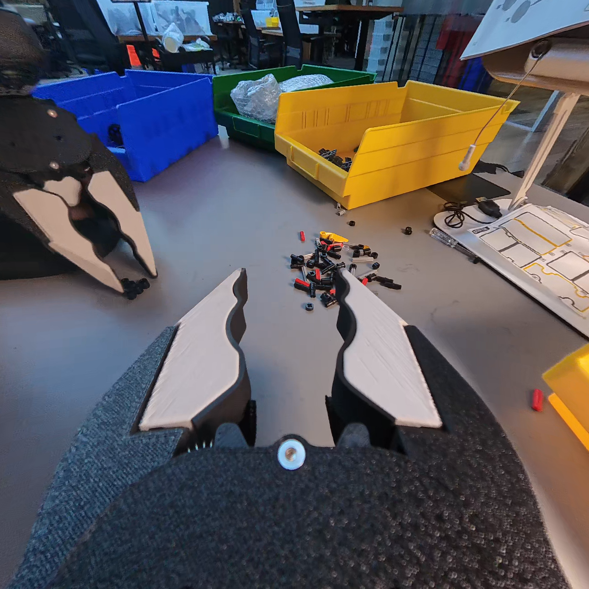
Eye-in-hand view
**Tell me if pixel column 323, row 43 is beyond 2000 mm from the camera.**
yep

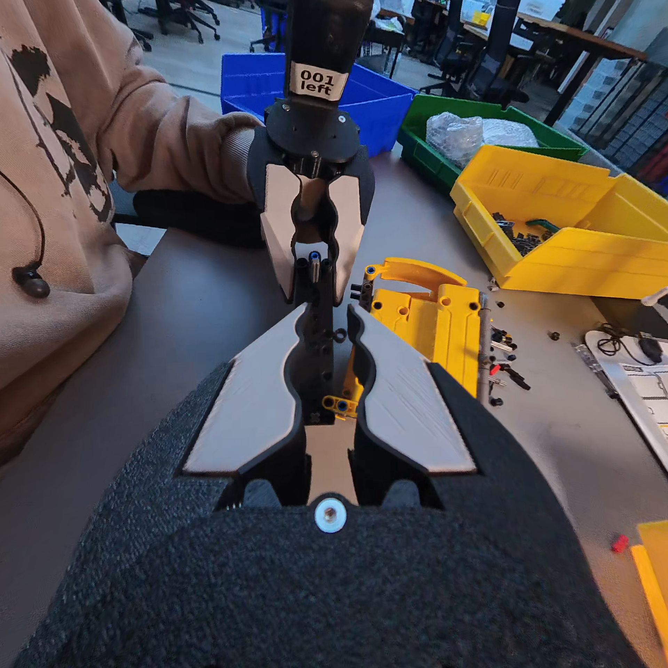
**Tell me if pixel column 274, row 400 is beyond 100 mm from the camera.**
nope

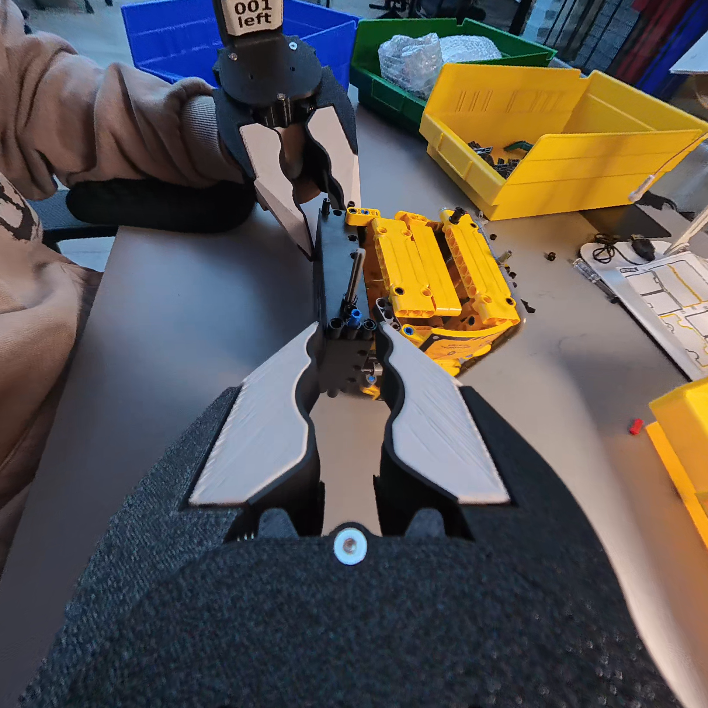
**Tell me if pixel column 359, row 339 is beyond 200 mm from the camera.**
nope

